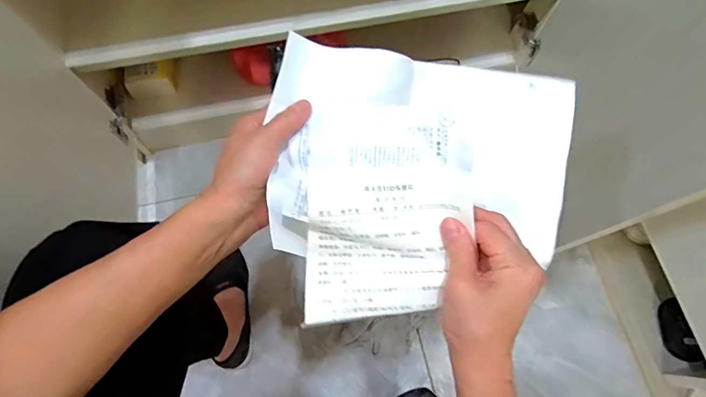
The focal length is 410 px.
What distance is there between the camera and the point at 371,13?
0.69m

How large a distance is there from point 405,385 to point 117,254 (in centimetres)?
62.6

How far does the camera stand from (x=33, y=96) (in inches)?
23.99

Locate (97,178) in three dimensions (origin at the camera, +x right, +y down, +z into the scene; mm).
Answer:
(-478, -37, 766)

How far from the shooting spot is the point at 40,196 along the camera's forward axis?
0.69 metres

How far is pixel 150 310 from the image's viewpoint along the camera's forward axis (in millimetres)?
318

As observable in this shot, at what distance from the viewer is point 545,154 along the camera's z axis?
373 mm

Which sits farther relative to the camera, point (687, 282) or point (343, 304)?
point (687, 282)

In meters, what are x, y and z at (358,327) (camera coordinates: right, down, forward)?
(0.010, 0.249, 0.791)

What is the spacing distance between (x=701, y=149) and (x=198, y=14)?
0.76 m

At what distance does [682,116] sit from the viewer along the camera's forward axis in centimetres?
44.7

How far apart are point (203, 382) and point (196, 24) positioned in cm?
65.7

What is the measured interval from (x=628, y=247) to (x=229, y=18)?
90.4 cm

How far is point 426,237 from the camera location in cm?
32.9

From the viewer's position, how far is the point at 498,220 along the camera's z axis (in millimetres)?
328

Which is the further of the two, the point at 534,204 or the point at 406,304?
the point at 534,204

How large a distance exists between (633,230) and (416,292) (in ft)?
2.38

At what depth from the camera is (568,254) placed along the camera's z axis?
85.2cm

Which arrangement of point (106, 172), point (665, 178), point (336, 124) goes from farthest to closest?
1. point (106, 172)
2. point (665, 178)
3. point (336, 124)

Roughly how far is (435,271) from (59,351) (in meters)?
0.28

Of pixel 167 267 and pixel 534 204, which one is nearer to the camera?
pixel 167 267

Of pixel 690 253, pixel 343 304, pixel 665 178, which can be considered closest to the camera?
pixel 343 304

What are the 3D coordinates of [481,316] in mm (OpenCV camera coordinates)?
(90, 82, 284)
